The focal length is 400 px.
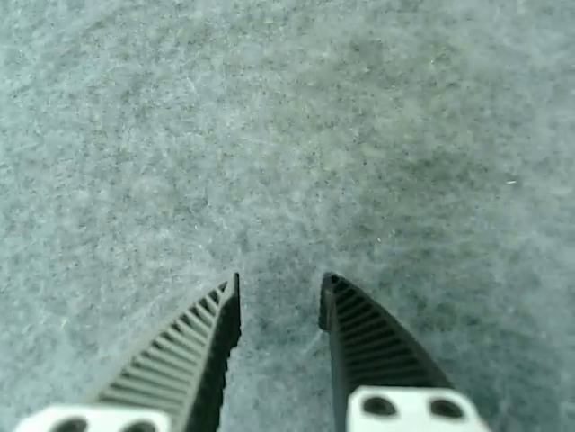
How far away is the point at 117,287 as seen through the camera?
159mm

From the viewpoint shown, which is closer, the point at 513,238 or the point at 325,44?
the point at 513,238

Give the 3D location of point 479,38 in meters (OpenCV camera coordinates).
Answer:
(0.081, -0.074, 0.170)

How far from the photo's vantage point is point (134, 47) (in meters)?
0.189

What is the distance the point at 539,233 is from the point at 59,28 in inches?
9.01

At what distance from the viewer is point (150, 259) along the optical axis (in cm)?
16.1

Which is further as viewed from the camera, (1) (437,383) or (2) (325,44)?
(2) (325,44)

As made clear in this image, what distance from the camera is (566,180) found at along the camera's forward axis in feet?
0.495

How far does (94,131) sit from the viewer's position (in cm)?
17.9

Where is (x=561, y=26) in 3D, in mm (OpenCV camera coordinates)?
(115, -79, 168)

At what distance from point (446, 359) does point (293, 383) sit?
53 mm

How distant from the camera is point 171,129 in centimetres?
17.5

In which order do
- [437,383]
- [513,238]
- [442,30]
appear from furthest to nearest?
1. [442,30]
2. [513,238]
3. [437,383]

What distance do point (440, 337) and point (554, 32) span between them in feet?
0.439

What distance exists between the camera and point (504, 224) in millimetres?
149

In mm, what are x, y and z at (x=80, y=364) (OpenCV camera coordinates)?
(-76, 55, 152)

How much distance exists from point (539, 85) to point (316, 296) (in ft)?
0.399

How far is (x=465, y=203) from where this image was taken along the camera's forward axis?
0.152 metres

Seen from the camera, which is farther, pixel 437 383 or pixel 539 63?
pixel 539 63

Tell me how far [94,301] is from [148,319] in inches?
0.92

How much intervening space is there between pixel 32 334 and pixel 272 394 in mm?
96

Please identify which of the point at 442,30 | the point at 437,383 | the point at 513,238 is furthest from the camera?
the point at 442,30

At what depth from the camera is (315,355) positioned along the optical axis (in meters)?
0.144
